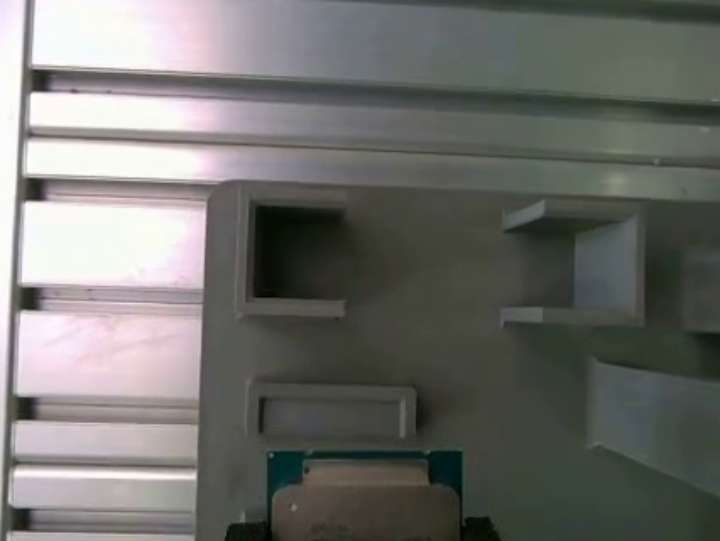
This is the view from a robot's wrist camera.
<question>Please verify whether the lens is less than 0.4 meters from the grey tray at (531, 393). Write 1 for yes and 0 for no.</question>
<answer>1</answer>
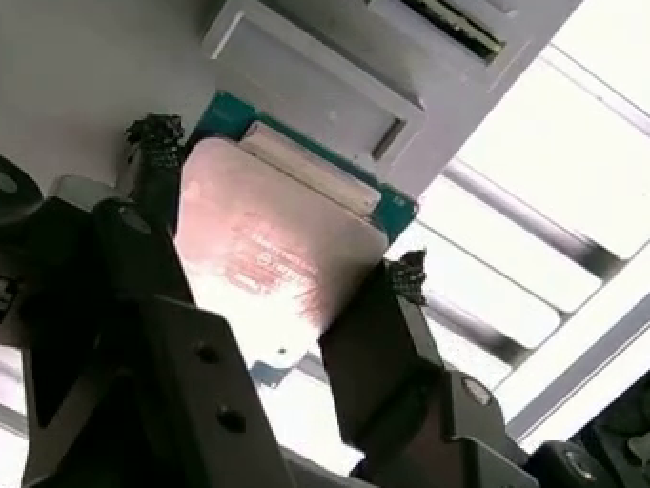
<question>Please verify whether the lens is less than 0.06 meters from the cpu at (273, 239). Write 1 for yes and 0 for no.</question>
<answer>0</answer>
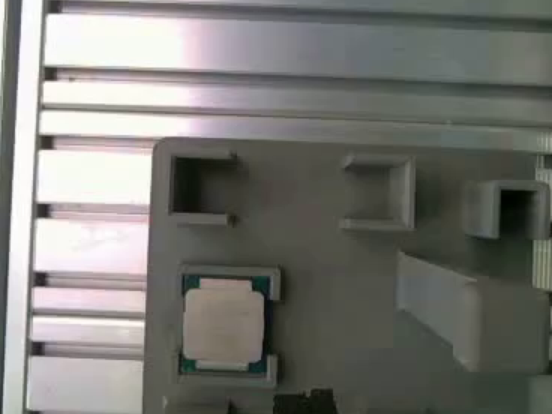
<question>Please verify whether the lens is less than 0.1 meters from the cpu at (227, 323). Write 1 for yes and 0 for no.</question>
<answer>0</answer>
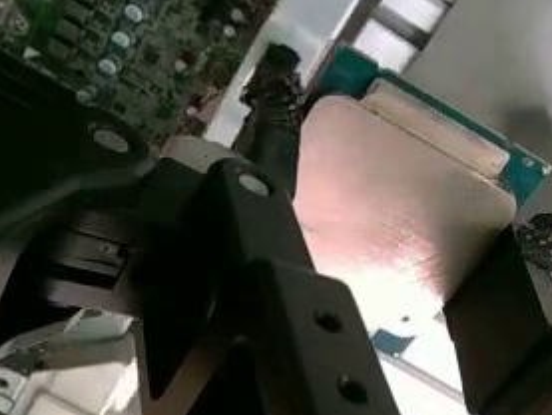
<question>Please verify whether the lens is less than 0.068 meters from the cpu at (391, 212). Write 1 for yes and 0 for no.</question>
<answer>0</answer>
